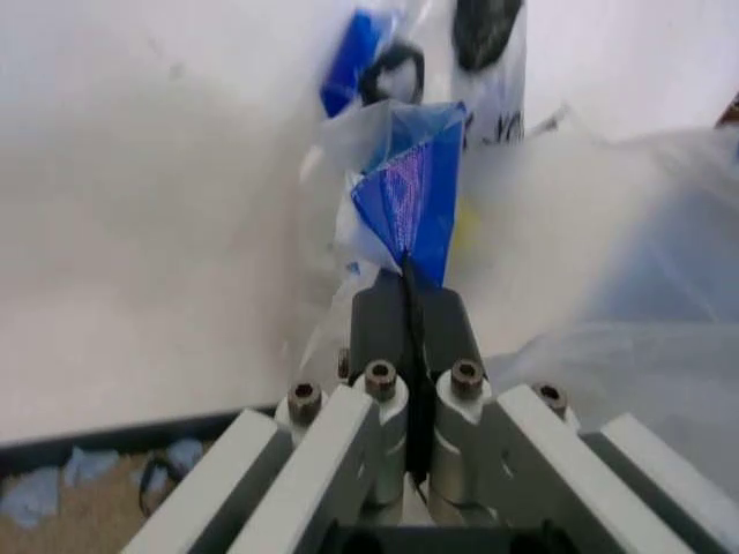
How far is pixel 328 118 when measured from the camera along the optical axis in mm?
359

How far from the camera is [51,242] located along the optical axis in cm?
33.7

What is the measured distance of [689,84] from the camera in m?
0.50

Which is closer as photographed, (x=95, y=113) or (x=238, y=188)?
(x=95, y=113)

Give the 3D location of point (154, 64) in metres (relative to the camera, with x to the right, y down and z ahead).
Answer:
(-0.167, -0.124, 0.288)

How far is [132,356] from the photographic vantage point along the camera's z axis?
1.447 ft

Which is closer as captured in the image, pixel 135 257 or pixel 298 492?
pixel 298 492

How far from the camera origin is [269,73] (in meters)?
0.32

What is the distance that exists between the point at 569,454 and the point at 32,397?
0.56 meters

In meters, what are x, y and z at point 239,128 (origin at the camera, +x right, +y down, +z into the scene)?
(-0.117, -0.101, 0.338)

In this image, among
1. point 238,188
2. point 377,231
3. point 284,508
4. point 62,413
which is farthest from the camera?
point 62,413

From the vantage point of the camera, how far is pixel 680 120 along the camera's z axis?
21.10 inches

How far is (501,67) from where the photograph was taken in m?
0.36

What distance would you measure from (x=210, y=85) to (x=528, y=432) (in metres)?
0.32

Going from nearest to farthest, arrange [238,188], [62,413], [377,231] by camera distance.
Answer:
[377,231], [238,188], [62,413]

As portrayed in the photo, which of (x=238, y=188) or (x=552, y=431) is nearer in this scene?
(x=552, y=431)

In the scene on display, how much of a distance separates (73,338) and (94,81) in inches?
9.04

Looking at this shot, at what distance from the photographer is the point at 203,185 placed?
1.164 feet

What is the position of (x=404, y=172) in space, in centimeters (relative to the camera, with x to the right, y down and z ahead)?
(1.3, -2.8, 13.4)

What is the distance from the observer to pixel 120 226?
1.149ft

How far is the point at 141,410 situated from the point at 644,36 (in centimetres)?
71.3

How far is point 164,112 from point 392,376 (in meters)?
0.31

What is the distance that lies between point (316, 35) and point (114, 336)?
0.33 metres
